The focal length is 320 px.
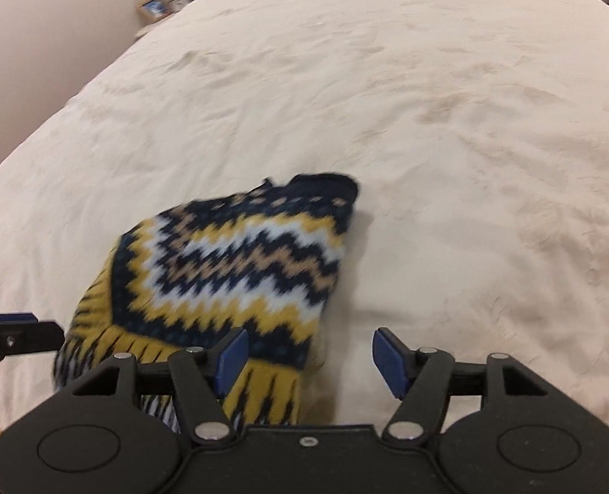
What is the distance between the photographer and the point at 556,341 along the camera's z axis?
0.17 meters

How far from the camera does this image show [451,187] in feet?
0.83

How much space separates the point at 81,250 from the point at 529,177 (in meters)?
0.47

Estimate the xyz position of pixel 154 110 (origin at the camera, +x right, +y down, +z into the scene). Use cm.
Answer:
(-24.5, -22.4, 46.6)

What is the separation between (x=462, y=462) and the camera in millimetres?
43

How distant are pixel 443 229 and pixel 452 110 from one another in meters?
0.16

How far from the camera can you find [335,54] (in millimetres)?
438

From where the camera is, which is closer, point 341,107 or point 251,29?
point 341,107

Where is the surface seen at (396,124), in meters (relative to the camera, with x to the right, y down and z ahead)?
(0.093, -0.125, 0.310)

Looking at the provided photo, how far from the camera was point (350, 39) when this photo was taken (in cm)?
46.4

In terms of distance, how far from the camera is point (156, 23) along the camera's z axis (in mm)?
1333

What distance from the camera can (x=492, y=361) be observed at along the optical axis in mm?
80

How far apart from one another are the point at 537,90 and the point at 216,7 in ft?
3.17

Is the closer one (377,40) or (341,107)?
(341,107)

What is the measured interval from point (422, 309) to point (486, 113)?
24.1 centimetres

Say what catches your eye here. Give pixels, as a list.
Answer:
- garment (237, 262)

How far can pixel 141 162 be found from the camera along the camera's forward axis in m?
0.39

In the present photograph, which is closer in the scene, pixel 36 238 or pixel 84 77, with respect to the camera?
pixel 36 238
